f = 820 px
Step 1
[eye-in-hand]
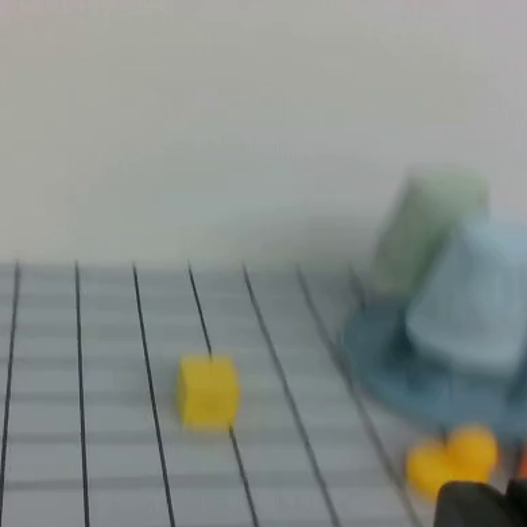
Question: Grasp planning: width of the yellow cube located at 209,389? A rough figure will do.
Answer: 41 mm

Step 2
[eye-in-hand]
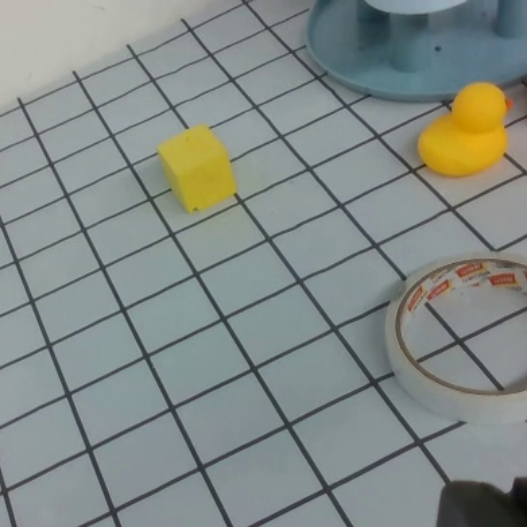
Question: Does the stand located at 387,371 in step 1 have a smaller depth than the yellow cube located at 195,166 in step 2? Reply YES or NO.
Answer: NO

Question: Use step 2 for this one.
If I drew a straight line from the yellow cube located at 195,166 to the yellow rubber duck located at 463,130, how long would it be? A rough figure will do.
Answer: 152 mm

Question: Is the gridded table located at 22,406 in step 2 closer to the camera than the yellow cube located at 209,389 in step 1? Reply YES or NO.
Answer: YES

